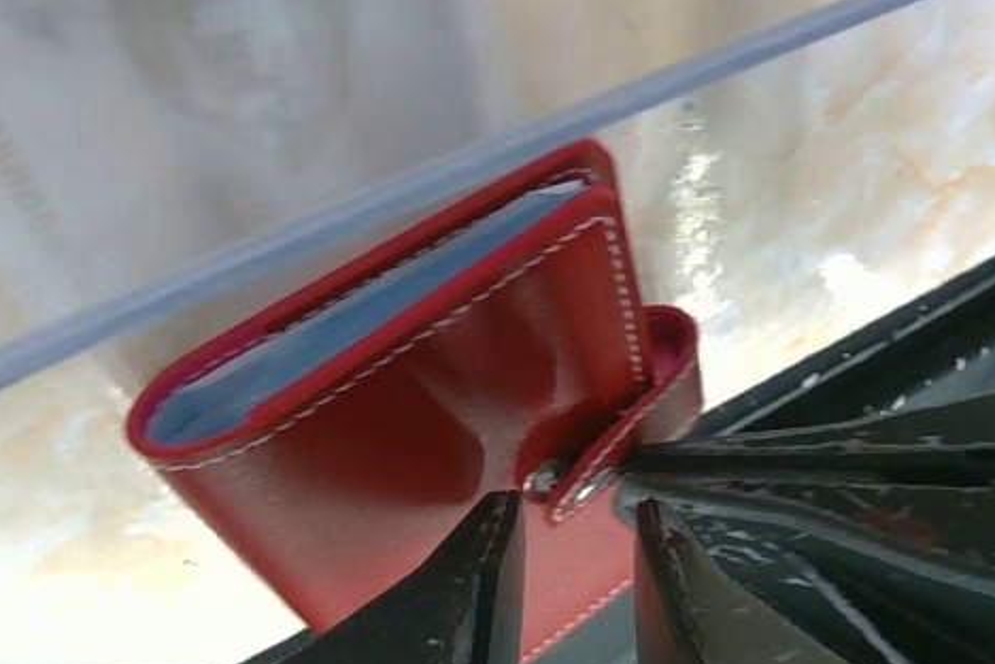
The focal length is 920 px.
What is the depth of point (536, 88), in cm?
13.0
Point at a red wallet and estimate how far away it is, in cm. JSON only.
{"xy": [466, 371], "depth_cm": 13.2}
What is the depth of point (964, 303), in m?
0.265
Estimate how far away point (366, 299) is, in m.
0.125
